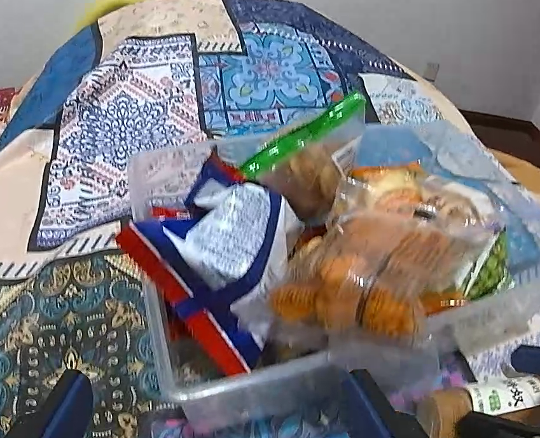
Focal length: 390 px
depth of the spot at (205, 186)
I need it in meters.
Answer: roughly 0.185 meters
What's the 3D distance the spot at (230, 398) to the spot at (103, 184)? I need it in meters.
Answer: roughly 0.265 meters
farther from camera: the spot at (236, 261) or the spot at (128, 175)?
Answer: the spot at (128, 175)
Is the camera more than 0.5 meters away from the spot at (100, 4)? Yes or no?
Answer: yes
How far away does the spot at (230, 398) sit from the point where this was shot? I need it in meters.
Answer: roughly 0.142 meters
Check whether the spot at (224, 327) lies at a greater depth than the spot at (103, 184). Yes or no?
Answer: no
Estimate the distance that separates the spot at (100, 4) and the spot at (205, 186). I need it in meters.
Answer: roughly 1.292 meters
